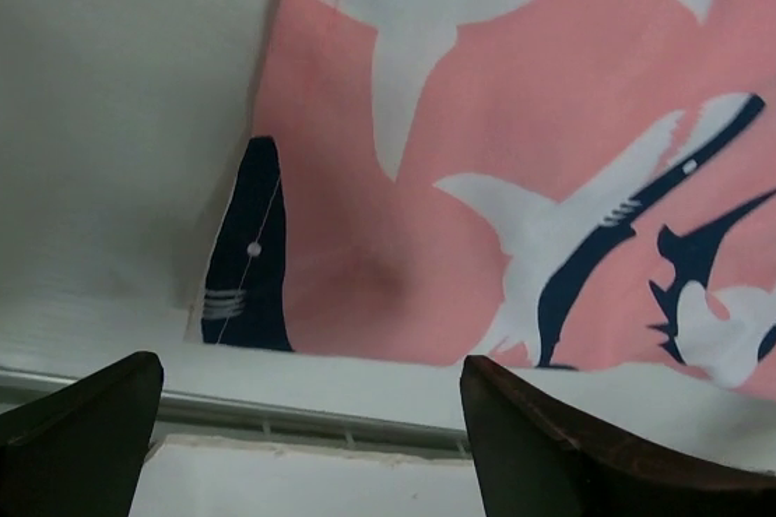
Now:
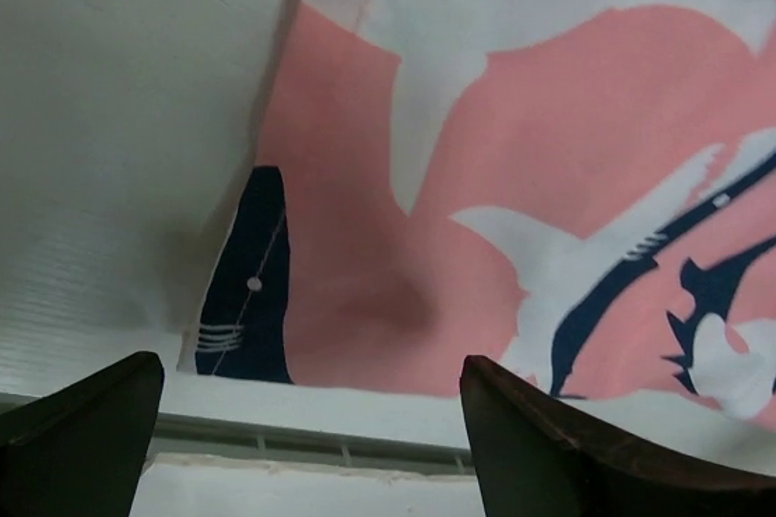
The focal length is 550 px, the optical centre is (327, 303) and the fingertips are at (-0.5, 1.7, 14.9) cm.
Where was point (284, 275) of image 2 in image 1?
[281, 243]
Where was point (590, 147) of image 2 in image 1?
[558, 114]
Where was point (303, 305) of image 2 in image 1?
[299, 273]
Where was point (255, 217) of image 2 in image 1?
[253, 184]
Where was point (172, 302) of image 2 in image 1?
[177, 277]
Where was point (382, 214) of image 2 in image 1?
[369, 183]
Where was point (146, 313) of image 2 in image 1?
[154, 285]
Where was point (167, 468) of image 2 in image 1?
[176, 450]
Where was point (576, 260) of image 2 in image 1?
[554, 224]
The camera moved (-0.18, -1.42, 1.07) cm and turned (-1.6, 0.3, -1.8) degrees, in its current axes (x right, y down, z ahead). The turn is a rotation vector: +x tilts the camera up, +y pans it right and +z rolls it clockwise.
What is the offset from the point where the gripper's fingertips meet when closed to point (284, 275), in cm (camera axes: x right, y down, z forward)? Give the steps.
Match in image 1: (281, 243)
Lens distortion: small
With the camera's turn undone = (281, 243) rotated by (1.6, -0.3, 1.8) degrees = (280, 226)
Parallax in y = 226 - 275 = -49 px
Pixels from centre = 226 - 303 = -77 px
Depth = (focal length * move down - pixels from centre * move ahead) / parallax = (550 * (-1.42) - (-77) * 1.07) / (-49) = (-781 - (-82.39)) / (-49) = -698.61 / (-49) = 14.3 cm
Right of the camera = (x - centre x) * depth / focal length = (284 - 327) * 14.3 / 550 = -1.1 cm
Down from the camera = (y - centre y) * depth / focal length = (275 - 303) * 14.3 / 550 = -0.7 cm
From the fingertips = (right, down, depth) - fingertips = (-1.1, -0.7, 14.3) - (-0.5, 1.7, 14.9) = (-0.6, -2.4, -0.6) cm
If I closed now, would that point be between the fingertips? no
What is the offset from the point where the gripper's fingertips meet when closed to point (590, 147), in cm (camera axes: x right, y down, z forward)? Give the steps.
Match in image 1: (558, 114)
Lens distortion: small
With the camera's turn undone = (558, 114) rotated by (1.6, -0.3, 1.8) degrees = (563, 104)
Parallax in y = 104 - 147 = -43 px
Pixels from centre = 104 - 303 = -199 px
Depth = (focal length * move down - pixels from centre * move ahead) / parallax = (550 * (-1.42) - (-199) * 1.07) / (-43) = (-781 - (-212.93)) / (-43) = -568.07 / (-43) = 13.2 cm
Right of the camera = (x - centre x) * depth / focal length = (590 - 327) * 13.2 / 550 = 6.3 cm
Down from the camera = (y - centre y) * depth / focal length = (147 - 303) * 13.2 / 550 = -3.7 cm
From the fingertips = (right, down, depth) - fingertips = (6.3, -3.7, 13.2) - (-0.5, 1.7, 14.9) = (6.8, -5.4, -1.7) cm
If I closed now, would that point be between the fingertips? no
